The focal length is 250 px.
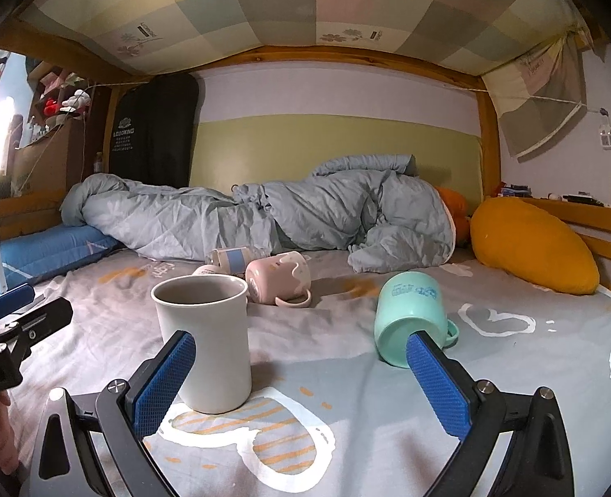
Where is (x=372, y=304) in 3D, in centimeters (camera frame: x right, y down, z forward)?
(11.0, 9.1, 39.8)

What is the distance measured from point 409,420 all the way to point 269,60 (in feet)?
4.225

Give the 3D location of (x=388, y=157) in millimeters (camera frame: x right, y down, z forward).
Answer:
(310, -340, 865)

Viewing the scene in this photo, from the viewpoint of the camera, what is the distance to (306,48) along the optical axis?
884mm

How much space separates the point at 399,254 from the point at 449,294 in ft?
0.684

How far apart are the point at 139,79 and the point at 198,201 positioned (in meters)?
0.916

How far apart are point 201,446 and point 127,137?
52.07 inches

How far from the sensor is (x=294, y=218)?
2.400 ft

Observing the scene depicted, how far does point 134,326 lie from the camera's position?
292 millimetres

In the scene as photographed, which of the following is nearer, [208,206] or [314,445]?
[314,445]

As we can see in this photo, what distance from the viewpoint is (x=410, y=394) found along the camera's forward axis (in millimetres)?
193

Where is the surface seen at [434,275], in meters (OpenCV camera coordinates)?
(0.311, 0.062, 0.552)

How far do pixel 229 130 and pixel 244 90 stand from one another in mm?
209

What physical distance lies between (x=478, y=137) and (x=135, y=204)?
153.9 cm

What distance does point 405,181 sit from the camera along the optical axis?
826mm

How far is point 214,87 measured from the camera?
0.970 m

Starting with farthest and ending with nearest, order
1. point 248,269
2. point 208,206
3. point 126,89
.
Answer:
point 126,89 → point 208,206 → point 248,269

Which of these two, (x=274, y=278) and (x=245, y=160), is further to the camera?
(x=245, y=160)

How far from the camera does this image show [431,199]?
778 mm

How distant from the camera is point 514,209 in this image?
0.553m

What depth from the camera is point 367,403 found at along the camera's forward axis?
0.188 m

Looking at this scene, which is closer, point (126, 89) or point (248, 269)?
point (248, 269)

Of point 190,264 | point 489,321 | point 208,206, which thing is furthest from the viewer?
point 208,206
